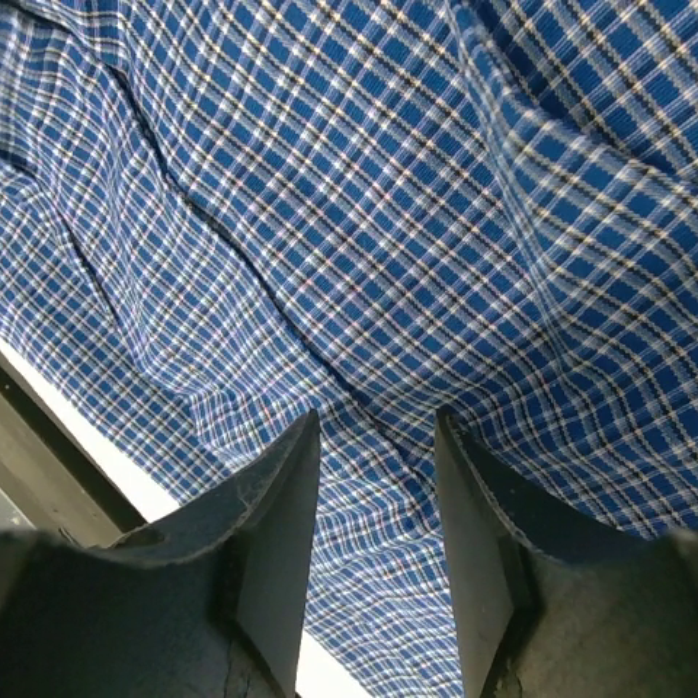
measured fingertip distance to the cloth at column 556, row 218 = 7.3 cm
